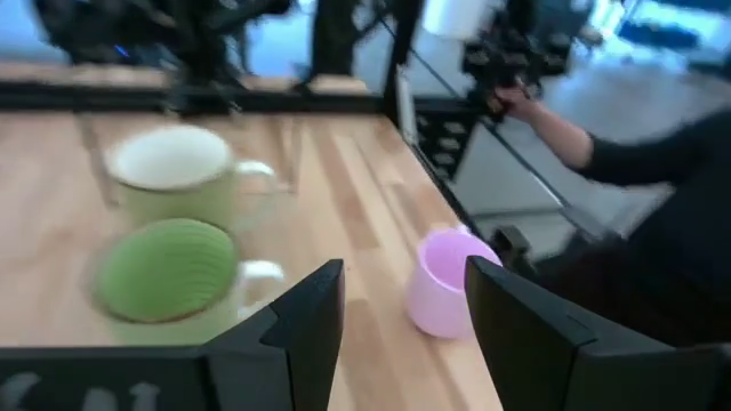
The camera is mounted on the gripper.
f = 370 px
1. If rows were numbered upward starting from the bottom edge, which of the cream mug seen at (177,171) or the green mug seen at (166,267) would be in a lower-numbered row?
The green mug.
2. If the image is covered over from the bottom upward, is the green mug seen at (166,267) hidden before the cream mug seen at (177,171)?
Yes.
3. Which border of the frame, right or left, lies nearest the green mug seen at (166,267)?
Left.
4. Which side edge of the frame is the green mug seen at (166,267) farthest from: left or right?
Right.
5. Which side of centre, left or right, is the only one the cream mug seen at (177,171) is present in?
Left.
